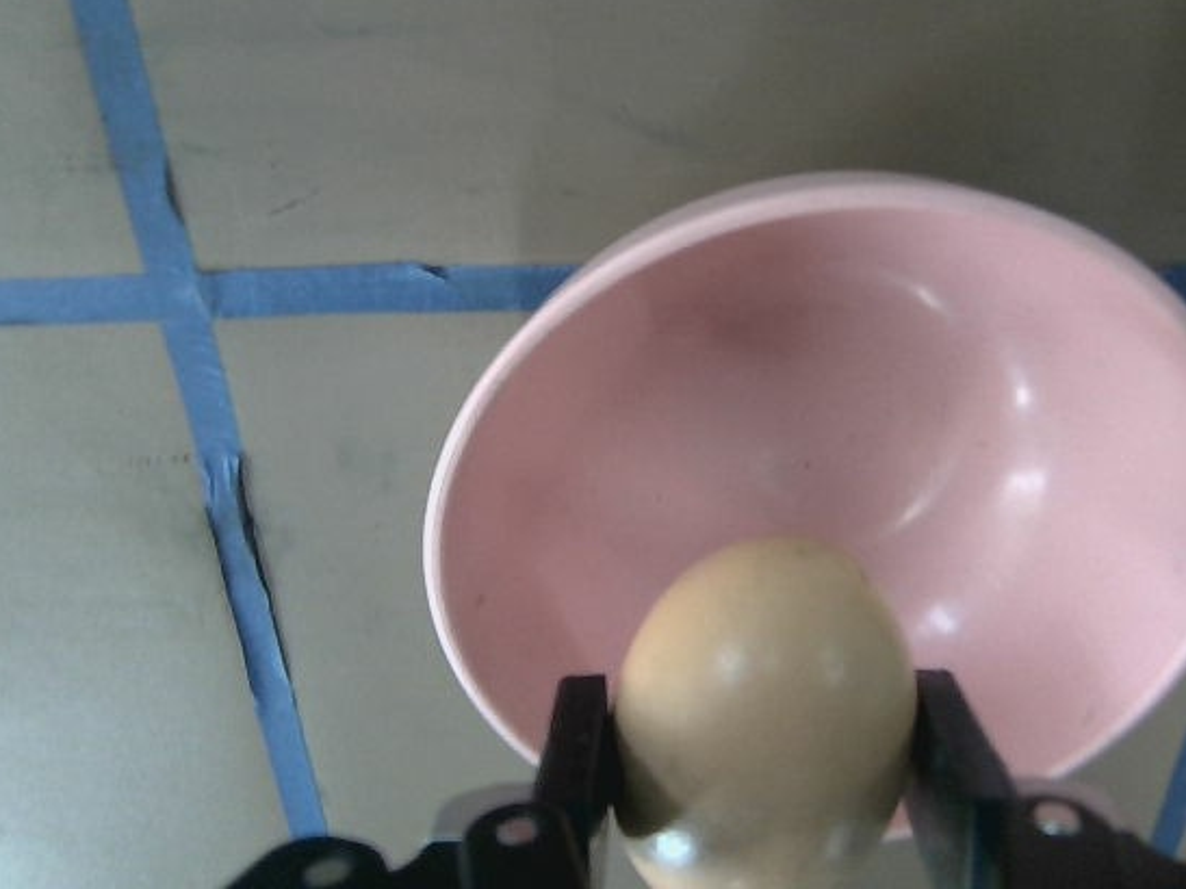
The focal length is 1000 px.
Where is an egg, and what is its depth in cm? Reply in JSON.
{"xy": [764, 714], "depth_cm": 12.9}
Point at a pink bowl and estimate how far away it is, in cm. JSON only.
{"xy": [913, 374], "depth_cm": 19.9}
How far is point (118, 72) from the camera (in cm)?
17.6
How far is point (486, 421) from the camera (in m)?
0.155
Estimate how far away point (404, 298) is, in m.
0.196
